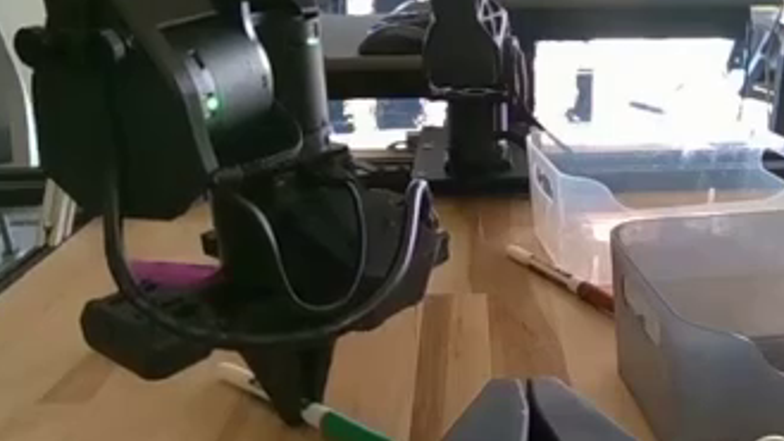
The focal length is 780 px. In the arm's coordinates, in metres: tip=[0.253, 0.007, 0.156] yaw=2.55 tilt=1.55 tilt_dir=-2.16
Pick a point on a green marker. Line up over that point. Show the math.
Green marker: at (334, 425)
Spot straight below the gripper: below the picture
Gap right in the picture ≈ -0.082 m
Gap up in the picture ≈ 0.244 m
Picture right, in the arm's axes = (cos(yaw), sin(yaw)) = (cos(2.55), sin(2.55)) = (-0.830, 0.558)
Picture up, in the arm's axes = (-sin(yaw), cos(yaw)) = (-0.558, -0.830)
Move = gap right × picture right + gap up × picture up = -0.082 × (-0.830, 0.558) + 0.244 × (-0.558, -0.830) = (-0.068, -0.248) m
Goal = tip + move = (0.253, 0.007) + (-0.068, -0.248) = (0.185, -0.241) m
Length of the move = √((-0.068)² + (-0.248)²) = 0.257 m
Lined up already (within 0.02 m)? 0.257 ≥ 0.02, so no
